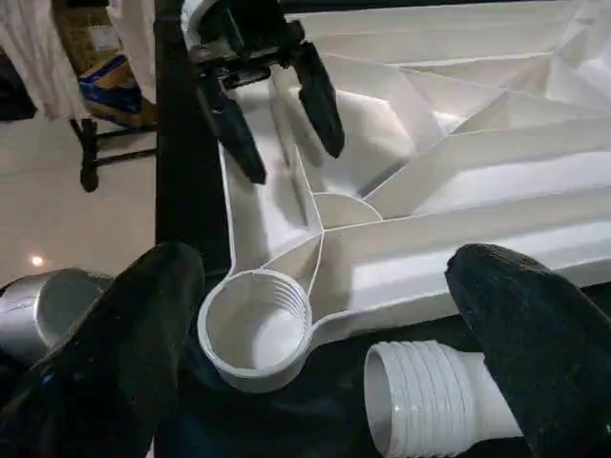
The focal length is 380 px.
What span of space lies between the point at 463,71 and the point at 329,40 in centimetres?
14.7

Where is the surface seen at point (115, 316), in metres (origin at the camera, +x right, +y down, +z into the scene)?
(-0.034, 0.014, 0.066)

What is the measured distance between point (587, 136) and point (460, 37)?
201mm

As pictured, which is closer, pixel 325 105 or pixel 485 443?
pixel 485 443

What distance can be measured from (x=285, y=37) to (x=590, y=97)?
326 millimetres

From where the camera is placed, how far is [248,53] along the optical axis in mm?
238

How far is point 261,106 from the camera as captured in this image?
13.88 inches

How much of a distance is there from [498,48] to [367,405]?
0.456 metres

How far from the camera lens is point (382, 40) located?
0.419 metres

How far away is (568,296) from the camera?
0.068m

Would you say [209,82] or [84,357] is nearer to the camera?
[84,357]

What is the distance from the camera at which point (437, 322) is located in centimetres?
23.1

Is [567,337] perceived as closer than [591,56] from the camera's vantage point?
Yes

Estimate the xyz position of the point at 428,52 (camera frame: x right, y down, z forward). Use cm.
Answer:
(13.8, -21.2, 43.2)

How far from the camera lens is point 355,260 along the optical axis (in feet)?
0.829

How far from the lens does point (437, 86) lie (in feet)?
1.194

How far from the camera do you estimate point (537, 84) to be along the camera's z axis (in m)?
0.407
